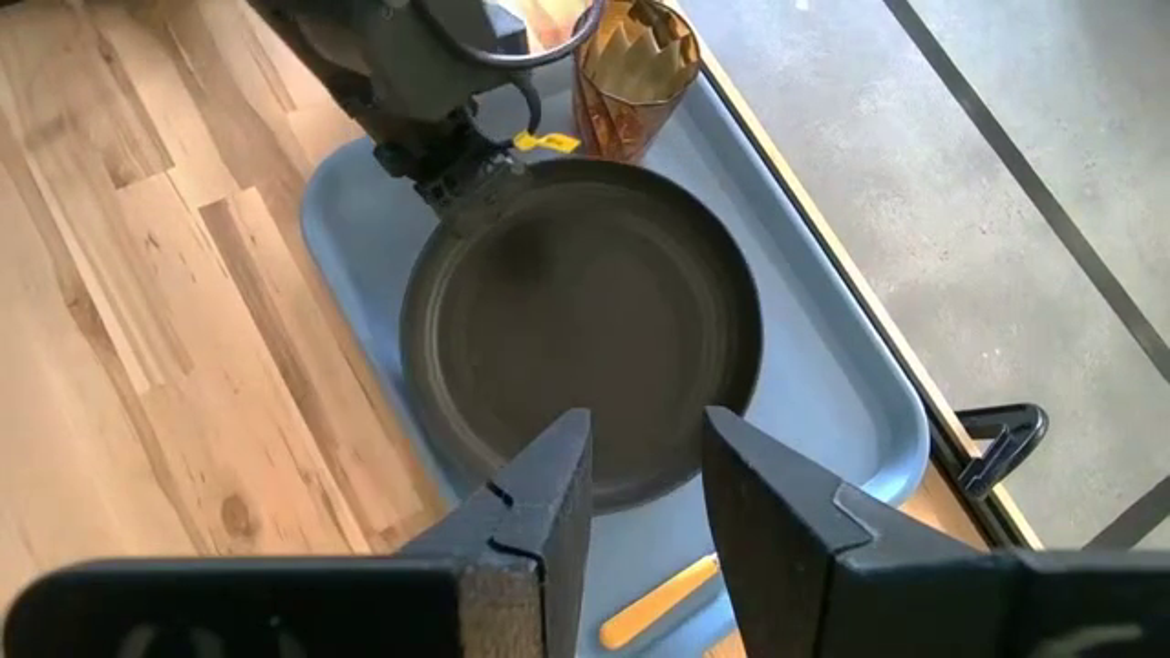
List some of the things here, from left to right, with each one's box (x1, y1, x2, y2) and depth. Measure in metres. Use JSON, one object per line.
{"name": "blue tray", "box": [302, 64, 929, 656], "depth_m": 0.485}
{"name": "black frying pan", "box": [400, 159, 762, 512], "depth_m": 0.453}

